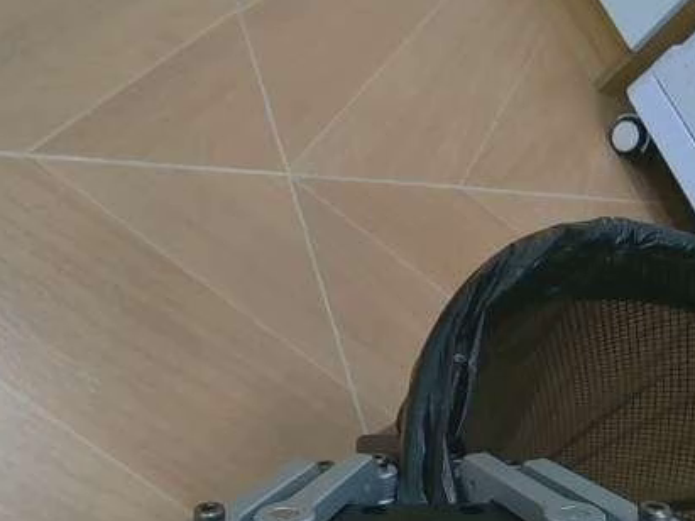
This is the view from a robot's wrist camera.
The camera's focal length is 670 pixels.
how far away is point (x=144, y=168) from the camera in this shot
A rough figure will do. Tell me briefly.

Seen from the camera, point (x=144, y=168) lies at a depth of 22 inches.

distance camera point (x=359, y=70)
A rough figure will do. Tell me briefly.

In camera coordinates, point (x=359, y=70) has a depth of 30 inches.

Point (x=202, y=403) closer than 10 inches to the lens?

No

